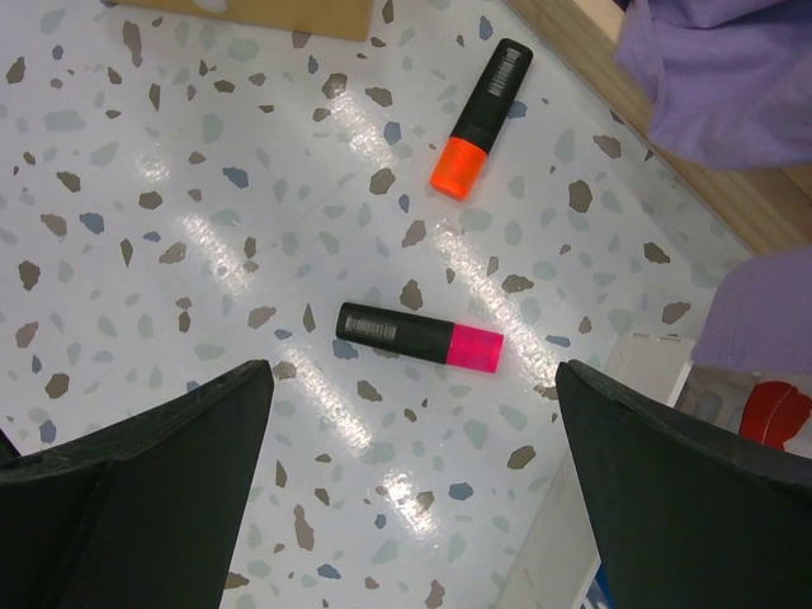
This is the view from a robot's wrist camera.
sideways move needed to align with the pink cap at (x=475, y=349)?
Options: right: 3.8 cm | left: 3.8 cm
right: 3.8 cm
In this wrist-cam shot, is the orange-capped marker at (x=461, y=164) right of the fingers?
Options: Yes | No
Yes
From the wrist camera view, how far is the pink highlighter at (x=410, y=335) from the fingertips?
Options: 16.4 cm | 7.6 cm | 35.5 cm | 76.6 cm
16.4 cm
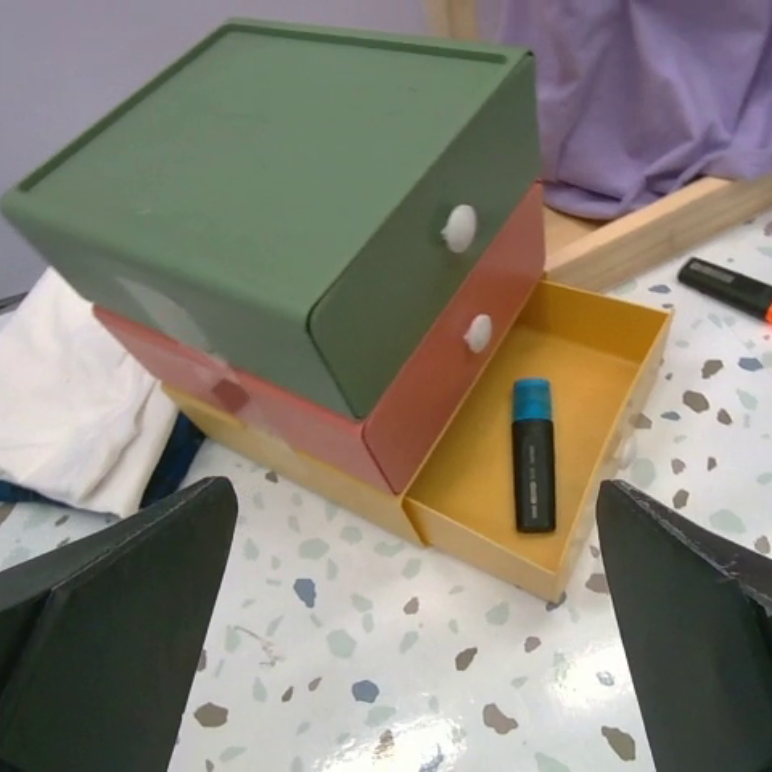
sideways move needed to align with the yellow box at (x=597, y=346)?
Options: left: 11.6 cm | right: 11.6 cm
right: 11.6 cm
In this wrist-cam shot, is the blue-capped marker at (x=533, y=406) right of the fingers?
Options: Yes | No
Yes
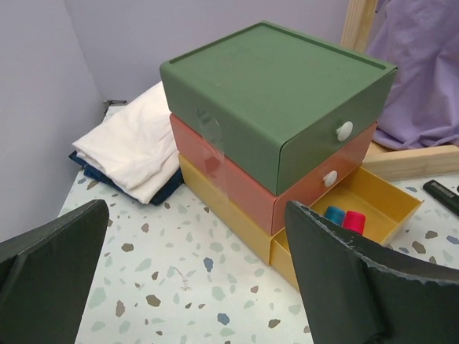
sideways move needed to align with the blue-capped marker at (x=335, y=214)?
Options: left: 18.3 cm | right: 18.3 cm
right: 18.3 cm
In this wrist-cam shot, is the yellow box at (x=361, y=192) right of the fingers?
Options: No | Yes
Yes
